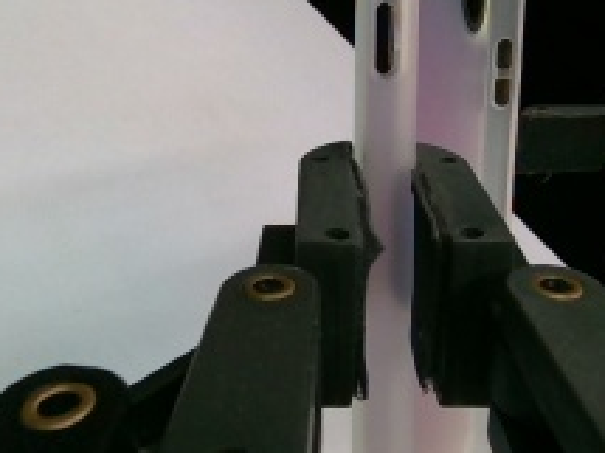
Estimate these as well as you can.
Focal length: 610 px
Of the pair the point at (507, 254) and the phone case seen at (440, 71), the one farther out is the phone case seen at (440, 71).
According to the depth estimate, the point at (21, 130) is 30 centimeters from the camera.
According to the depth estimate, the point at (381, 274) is 11 centimeters from the camera.
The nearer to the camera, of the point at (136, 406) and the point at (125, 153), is the point at (136, 406).
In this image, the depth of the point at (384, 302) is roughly 11 centimeters.
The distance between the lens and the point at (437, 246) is 8 centimeters.
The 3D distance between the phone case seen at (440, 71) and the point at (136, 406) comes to 10 centimeters.
